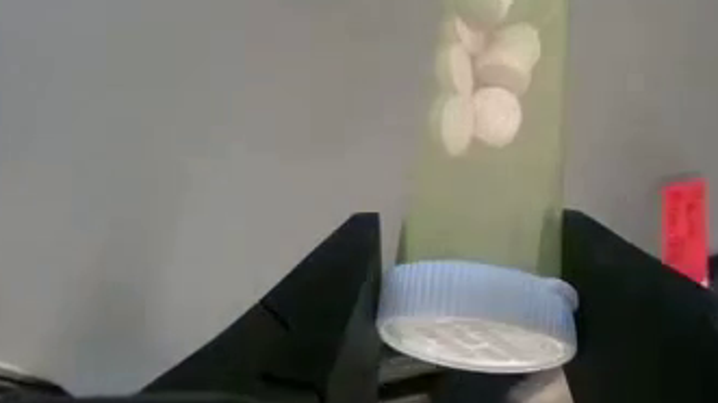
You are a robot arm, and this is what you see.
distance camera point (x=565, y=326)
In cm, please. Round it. 8
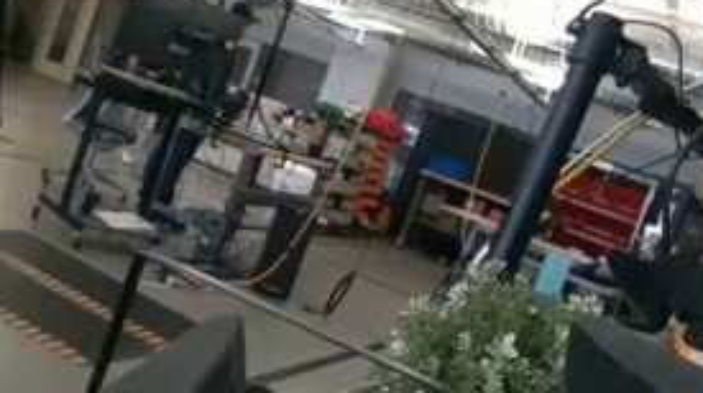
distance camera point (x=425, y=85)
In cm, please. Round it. 434
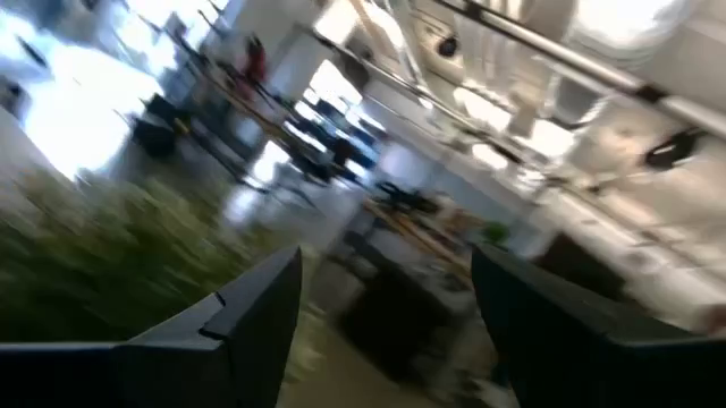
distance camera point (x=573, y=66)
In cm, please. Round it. 248
